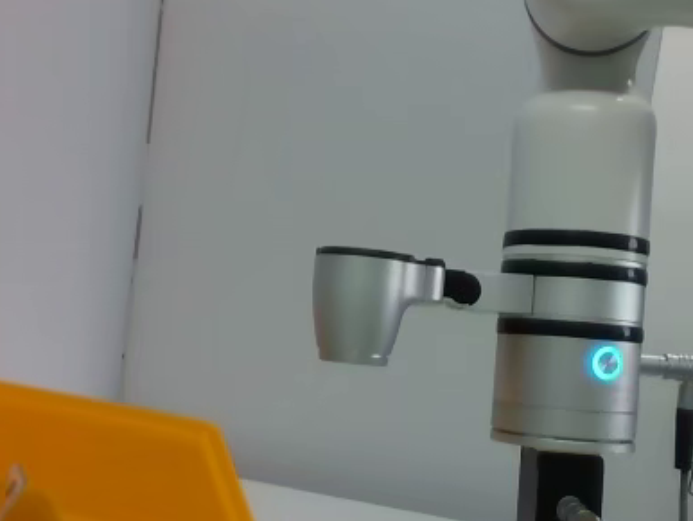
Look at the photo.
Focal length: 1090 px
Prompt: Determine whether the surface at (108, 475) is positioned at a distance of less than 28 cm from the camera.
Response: No.

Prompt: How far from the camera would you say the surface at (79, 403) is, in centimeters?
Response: About 56.0 cm.

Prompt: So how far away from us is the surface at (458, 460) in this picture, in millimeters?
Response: Looks like 849 mm.

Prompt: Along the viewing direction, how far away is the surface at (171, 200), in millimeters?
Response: Looks like 899 mm.

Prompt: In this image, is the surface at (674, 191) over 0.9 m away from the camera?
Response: Yes.

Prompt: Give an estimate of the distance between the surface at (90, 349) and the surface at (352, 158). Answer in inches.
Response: Just about 9.9 in.

